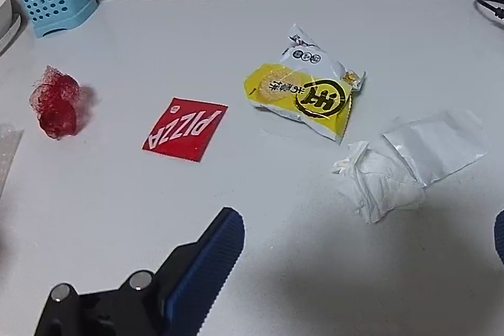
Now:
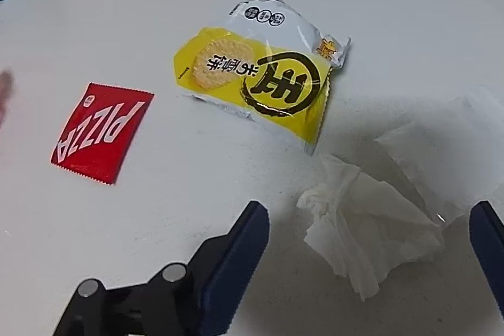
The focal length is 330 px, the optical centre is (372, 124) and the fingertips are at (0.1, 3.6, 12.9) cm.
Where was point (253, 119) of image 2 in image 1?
[302, 121]
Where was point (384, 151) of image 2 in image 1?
[386, 140]
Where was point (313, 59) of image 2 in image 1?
[340, 84]
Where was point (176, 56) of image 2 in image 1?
[246, 81]
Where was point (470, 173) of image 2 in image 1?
[446, 154]
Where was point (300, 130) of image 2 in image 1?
[332, 127]
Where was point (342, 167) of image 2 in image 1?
[358, 147]
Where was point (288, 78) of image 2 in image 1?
[324, 95]
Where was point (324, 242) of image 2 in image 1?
[347, 189]
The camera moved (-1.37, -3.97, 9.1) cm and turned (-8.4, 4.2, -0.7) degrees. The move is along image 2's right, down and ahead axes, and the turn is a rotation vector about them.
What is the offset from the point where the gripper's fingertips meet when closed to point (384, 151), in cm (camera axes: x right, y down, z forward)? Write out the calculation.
Match in image 1: (386, 140)
Lens distortion: small
Without the rotation = (386, 140) rotated by (8.4, -4.2, 0.7) degrees = (362, 92)
Disparity in y = 92 - 151 = -59 px
Pixels from centre = 92 - 124 = -32 px
Depth = (focal length * move down - pixels from centre * move ahead) / disparity = (330 * (-3.97) - (-32) * 9.1) / (-59) = (-1310.1 - (-291.2)) / (-59) = -1018.9 / (-59) = 17.3 cm
Right of the camera = (x - centre x) * depth / focal length = (384 - 372) * 17.3 / 330 = 0.6 cm
Down from the camera = (y - centre y) * depth / focal length = (151 - 124) * 17.3 / 330 = 1.4 cm
From the fingertips = (right, down, depth) - fingertips = (0.6, 1.4, 17.3) - (0.1, 3.6, 12.9) = (0.5, -2.2, 4.4) cm
Between the fingers? no
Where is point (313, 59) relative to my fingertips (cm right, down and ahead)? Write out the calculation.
Match in image 1: (340, 84)
Lens distortion: small
Without the rotation = (340, 84) rotated by (8.4, -4.2, 0.7) degrees = (315, 32)
Disparity in y = 32 - 59 = -27 px
Pixels from centre = 32 - 124 = -92 px
Depth = (focal length * move down - pixels from centre * move ahead) / disparity = (330 * (-3.97) - (-92) * 9.1) / (-27) = (-1310.1 - (-837.2)) / (-27) = -472.9 / (-27) = 17.5 cm
Right of the camera ~ -3.2 cm
Down from the camera ~ -3.6 cm
From the fingertips = (right, down, depth) - fingertips = (-3.2, -3.6, 17.5) - (0.1, 3.6, 12.9) = (-3.3, -7.2, 4.6) cm
Between the fingers? no
